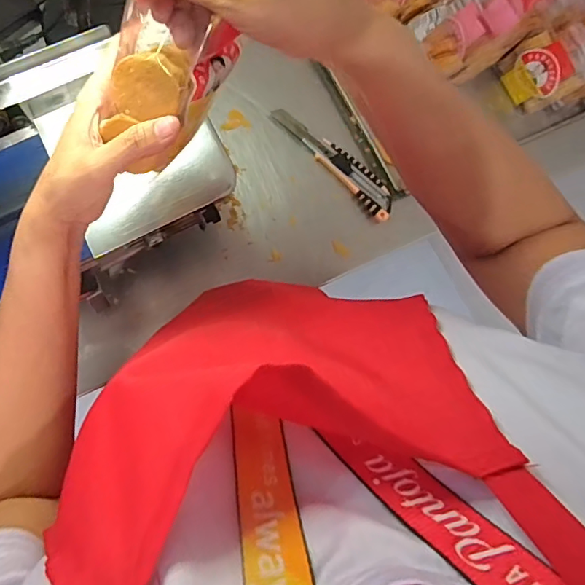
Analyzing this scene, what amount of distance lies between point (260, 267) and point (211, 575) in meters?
0.452

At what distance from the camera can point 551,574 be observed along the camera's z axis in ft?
0.666

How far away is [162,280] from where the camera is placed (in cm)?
62.0

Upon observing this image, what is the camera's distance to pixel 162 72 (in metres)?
0.241

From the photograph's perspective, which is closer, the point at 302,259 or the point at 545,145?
the point at 302,259

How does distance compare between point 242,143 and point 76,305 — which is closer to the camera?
point 76,305

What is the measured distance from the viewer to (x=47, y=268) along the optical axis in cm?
30.2

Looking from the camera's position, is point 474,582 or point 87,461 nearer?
point 474,582

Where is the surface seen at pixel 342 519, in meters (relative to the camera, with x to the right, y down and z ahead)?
(0.016, 0.088, 0.227)

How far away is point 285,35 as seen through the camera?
0.234 meters

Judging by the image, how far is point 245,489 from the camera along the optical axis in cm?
23.5

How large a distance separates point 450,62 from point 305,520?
578 millimetres

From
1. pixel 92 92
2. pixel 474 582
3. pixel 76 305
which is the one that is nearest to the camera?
pixel 474 582

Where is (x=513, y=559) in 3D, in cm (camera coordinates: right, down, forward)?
(7.1, 8.8, 20.9)

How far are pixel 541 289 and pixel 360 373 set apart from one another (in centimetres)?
13.8

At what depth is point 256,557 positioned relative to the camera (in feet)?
0.689

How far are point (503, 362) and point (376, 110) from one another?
14.9 centimetres

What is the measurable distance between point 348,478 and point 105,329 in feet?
1.420

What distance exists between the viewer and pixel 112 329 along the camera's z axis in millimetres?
598

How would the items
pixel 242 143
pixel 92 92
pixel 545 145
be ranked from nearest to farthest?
pixel 92 92, pixel 242 143, pixel 545 145

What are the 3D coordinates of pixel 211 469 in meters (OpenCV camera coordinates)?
(-0.040, 0.078, 0.241)

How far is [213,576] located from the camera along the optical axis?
20.3 centimetres
